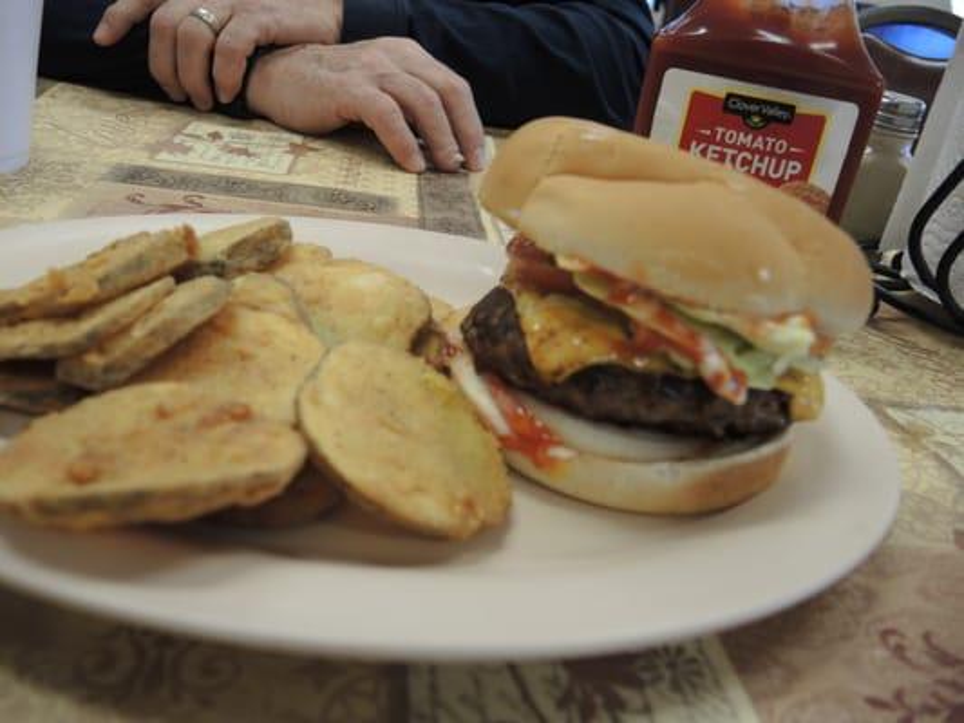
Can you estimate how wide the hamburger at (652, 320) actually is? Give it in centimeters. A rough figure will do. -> around 11 centimeters
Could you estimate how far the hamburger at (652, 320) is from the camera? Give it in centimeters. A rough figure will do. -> around 36 centimeters
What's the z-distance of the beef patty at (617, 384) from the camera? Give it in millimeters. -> around 375 millimeters
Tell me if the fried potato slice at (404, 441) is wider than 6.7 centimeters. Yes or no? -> no
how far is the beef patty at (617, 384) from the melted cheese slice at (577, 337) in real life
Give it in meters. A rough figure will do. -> around 0.02 meters
